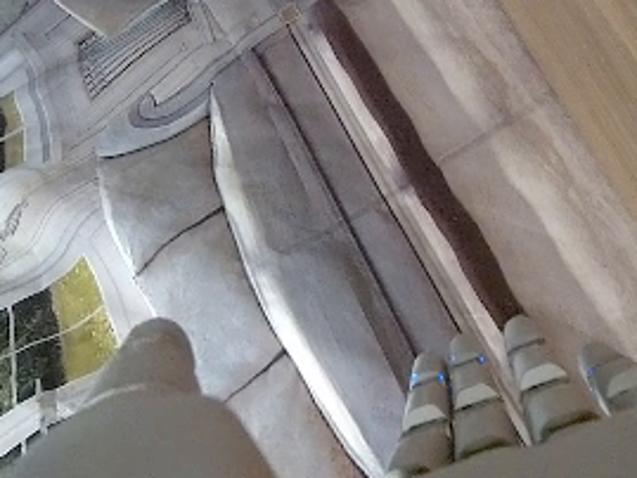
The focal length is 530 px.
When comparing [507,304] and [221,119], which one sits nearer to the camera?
[507,304]

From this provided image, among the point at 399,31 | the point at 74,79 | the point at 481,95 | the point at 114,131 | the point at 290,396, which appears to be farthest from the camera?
the point at 74,79

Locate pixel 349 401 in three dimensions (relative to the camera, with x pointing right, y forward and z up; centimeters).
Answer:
(3.2, 50.7, -14.8)

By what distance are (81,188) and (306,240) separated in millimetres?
351

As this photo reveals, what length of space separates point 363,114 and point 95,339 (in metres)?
0.422

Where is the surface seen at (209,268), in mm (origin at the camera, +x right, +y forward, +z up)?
(-120, 629, -35)

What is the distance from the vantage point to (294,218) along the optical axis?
618 millimetres

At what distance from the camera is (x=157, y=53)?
33.16 inches

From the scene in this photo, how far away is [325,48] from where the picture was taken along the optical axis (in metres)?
0.704

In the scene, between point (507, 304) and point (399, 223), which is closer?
point (507, 304)

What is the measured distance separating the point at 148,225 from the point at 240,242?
134 millimetres

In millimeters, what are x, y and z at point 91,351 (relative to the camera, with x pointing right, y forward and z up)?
(-279, 694, -134)

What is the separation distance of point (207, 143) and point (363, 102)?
21.4 centimetres

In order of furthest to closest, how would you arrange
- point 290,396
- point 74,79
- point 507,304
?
1. point 74,79
2. point 290,396
3. point 507,304

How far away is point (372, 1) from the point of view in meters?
0.706

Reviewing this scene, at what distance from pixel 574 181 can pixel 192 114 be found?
19.57 inches

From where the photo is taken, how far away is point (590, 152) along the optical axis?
53.2cm

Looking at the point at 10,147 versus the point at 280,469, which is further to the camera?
the point at 10,147

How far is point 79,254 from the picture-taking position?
74.9cm

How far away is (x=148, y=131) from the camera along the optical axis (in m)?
0.787

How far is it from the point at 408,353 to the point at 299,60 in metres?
0.392

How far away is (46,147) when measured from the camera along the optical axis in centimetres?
85.6

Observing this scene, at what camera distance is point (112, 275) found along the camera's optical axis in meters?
0.716
